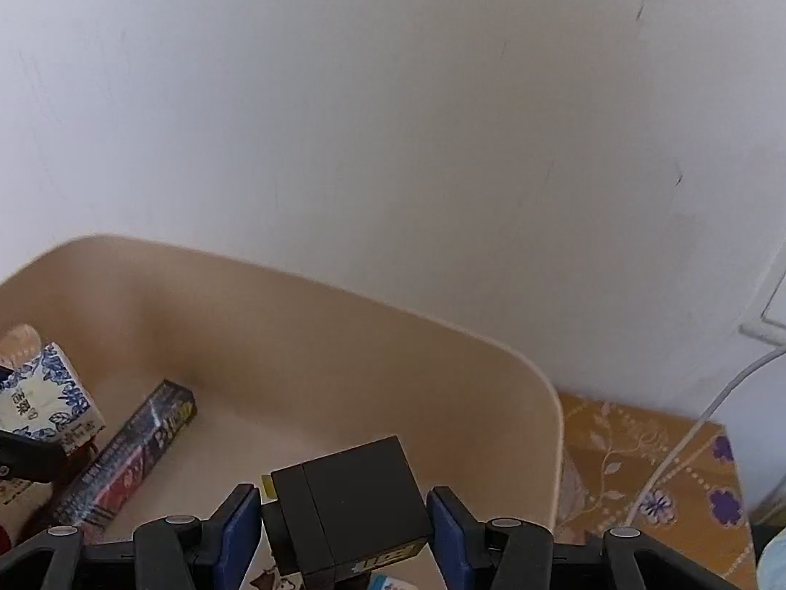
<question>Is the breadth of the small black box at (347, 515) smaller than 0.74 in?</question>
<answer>No</answer>
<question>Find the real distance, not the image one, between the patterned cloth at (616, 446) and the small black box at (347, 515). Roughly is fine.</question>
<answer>12 in</answer>
